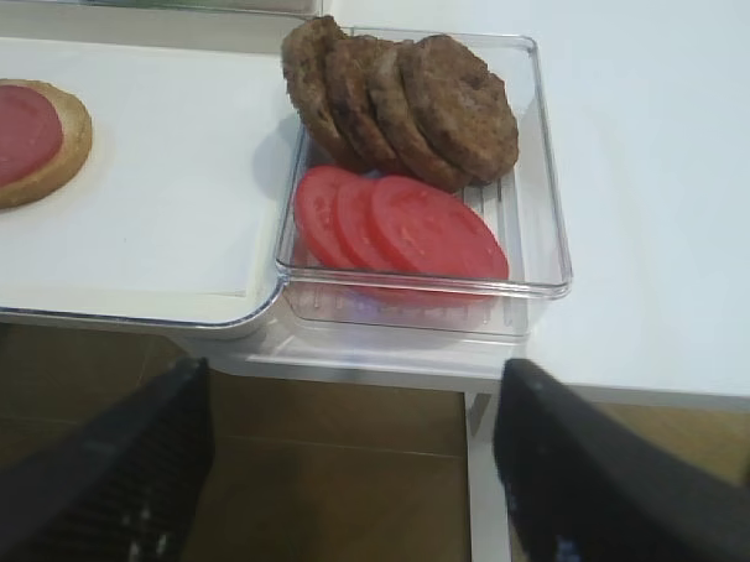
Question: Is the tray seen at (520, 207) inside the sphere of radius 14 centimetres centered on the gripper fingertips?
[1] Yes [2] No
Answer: [2] No

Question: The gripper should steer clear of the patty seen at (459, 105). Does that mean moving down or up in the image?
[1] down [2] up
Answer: [1] down

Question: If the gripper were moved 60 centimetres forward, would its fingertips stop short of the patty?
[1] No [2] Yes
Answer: [1] No

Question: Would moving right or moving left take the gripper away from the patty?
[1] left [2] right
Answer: [1] left

